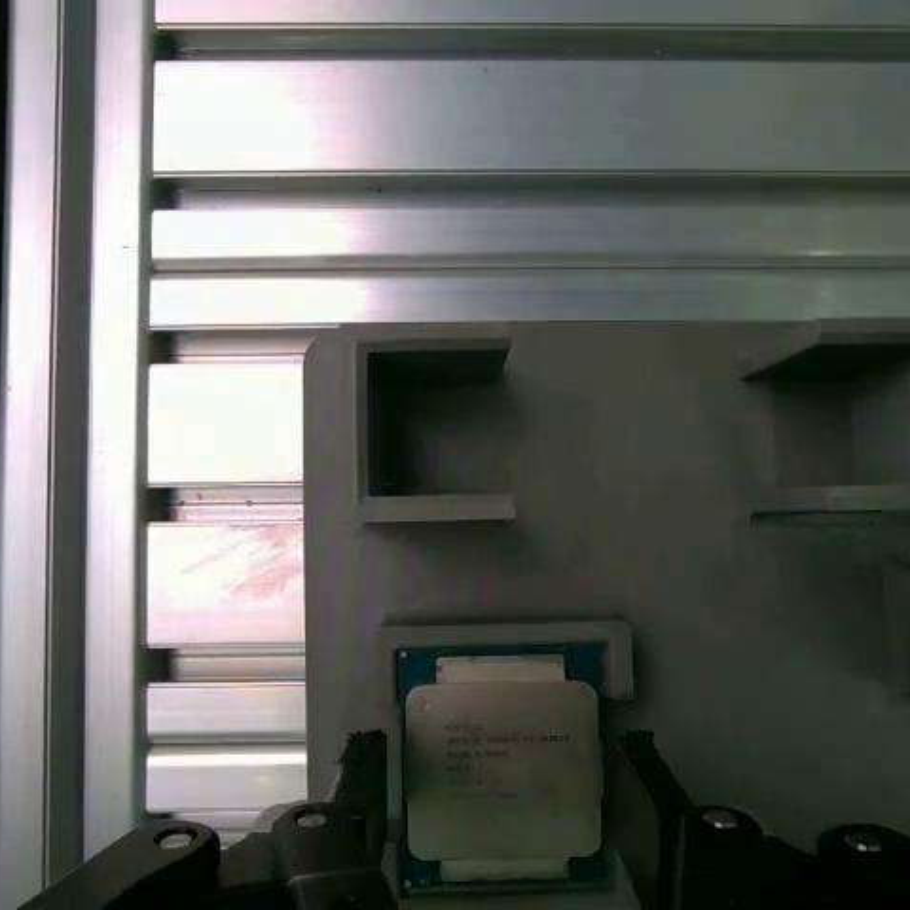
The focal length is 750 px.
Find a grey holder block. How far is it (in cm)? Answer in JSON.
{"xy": [876, 406], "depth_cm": 17.3}
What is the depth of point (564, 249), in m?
0.194
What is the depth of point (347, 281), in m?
0.192
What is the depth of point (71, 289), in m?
0.189
